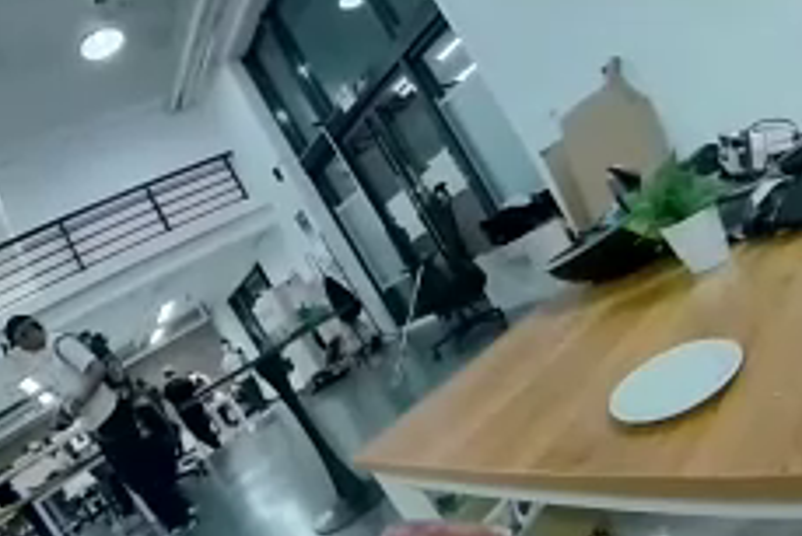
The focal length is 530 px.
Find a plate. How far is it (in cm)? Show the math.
Pixel: (674, 383)
Endpoints: (611, 412), (745, 351)
Span in the image = √((745 - 611)² + (412 - 351)²) = 147 px
Actual span ≈ 15.5 cm
Depth = focal length · actual span / span in the image = 530 · 15.5 / 147 = 55.9 cm
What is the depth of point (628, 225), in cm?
101.3
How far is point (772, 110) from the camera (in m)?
2.761
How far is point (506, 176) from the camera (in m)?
4.495
